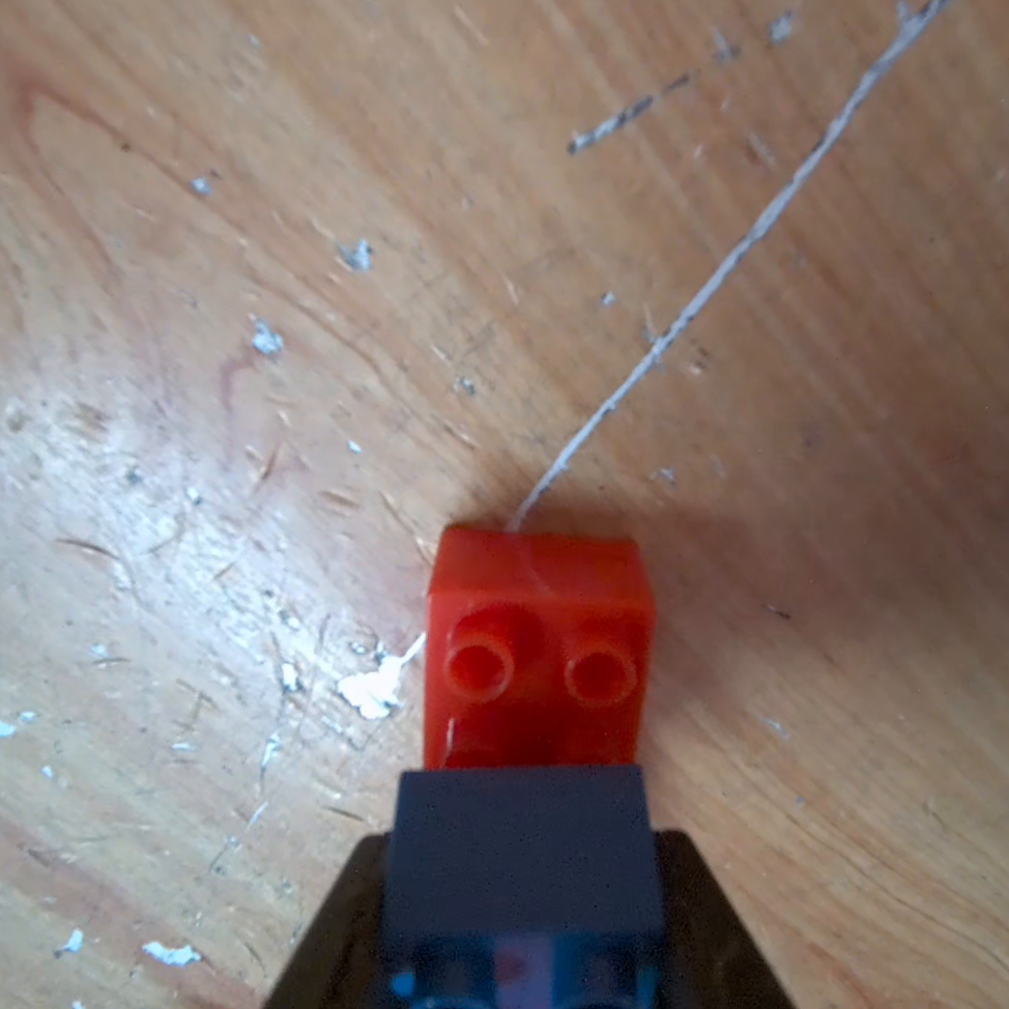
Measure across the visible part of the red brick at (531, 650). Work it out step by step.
Real size ≈ 3.0 cm
Edge pixels: (426, 645), (651, 656)
Size in pixels = √((651 - 426)² + (656 - 645)²) = 225 px
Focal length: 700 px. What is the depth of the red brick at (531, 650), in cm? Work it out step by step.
Depth = focal length · real size / size in pixels = 700 · 3.0 / 225 = 9.3 cm
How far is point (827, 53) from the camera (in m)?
0.089
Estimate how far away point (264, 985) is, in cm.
14.8
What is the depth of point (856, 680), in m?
0.121
